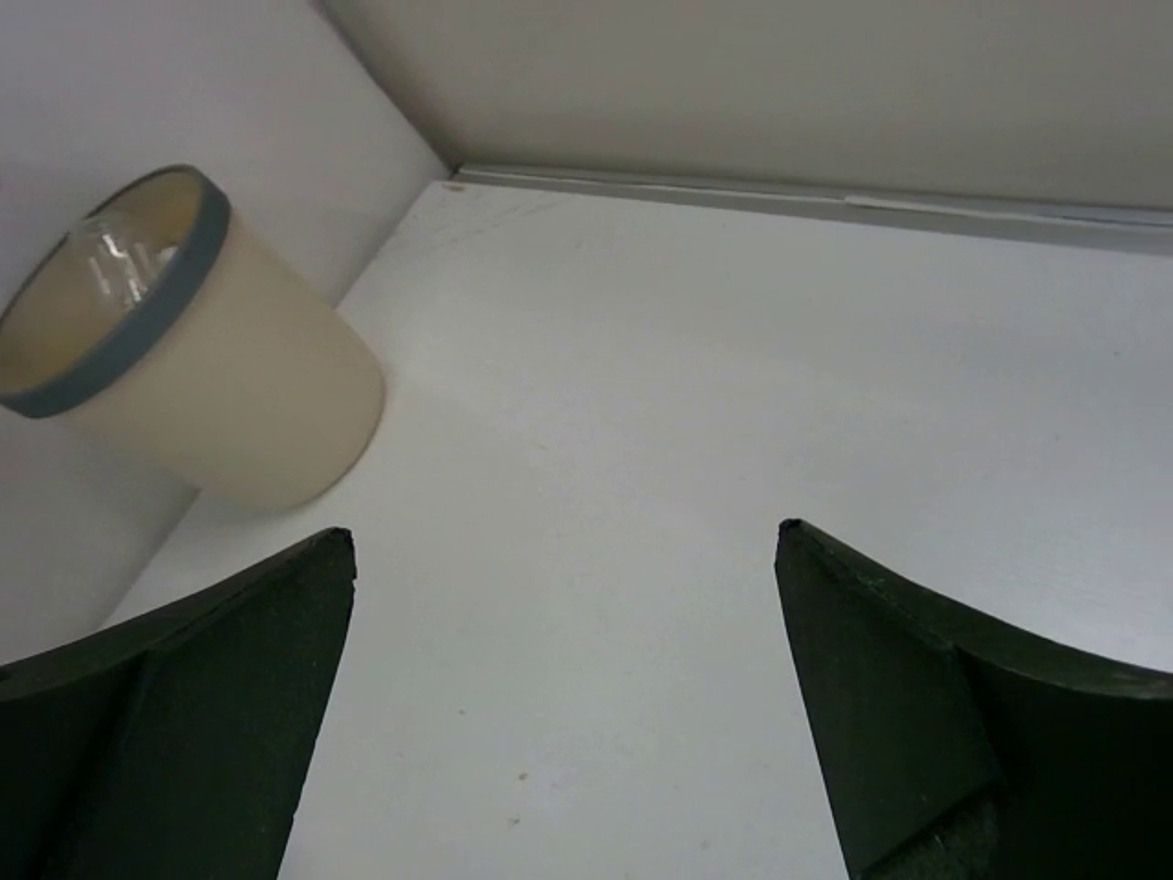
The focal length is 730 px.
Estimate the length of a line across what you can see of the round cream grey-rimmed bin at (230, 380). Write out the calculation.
Physical span ≈ 31.4 cm
Opposite edges: (59, 244), (304, 500)
Apparent span = √((304 − 59)² + (500 − 244)²) = 354 px
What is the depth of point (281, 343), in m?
0.603
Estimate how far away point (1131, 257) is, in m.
0.471
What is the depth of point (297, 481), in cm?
66.9
